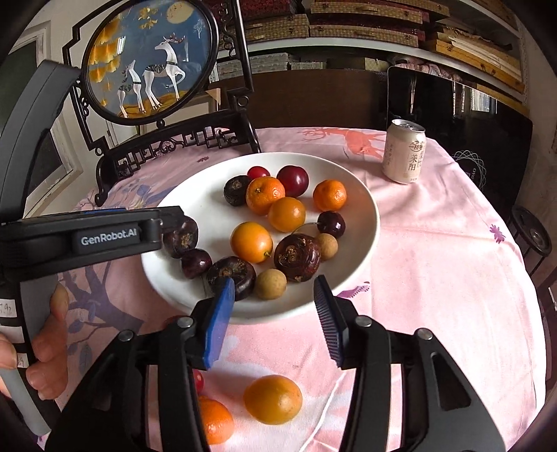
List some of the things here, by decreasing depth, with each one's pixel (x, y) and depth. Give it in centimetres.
1. white plate: [200, 197], 28.7 cm
2. red cherry tomato: [255, 172], 27.4 cm
3. dark brown water chestnut: [234, 190], 26.0 cm
4. beige beverage can: [405, 141], 24.1 cm
5. yellow orange fruit: [262, 192], 22.9 cm
6. yellow orange fruit: [328, 194], 22.4 cm
7. yellow orange fruit: [286, 214], 20.5 cm
8. dark brown water chestnut: [331, 223], 19.7 cm
9. yellow orange fruit: [250, 241], 18.2 cm
10. dark brown water chestnut: [195, 262], 17.9 cm
11. dark brown water chestnut: [297, 255], 16.9 cm
12. dark brown water chestnut: [243, 274], 16.5 cm
13. red cherry tomato: [198, 378], 11.5 cm
14. yellow orange fruit: [273, 400], 9.4 cm

